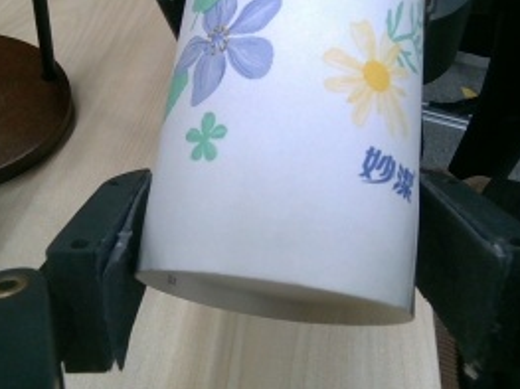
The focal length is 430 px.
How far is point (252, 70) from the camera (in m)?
0.078
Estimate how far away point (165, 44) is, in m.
0.282
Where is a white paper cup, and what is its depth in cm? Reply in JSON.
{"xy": [281, 220], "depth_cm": 8.0}
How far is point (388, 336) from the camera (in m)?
0.182
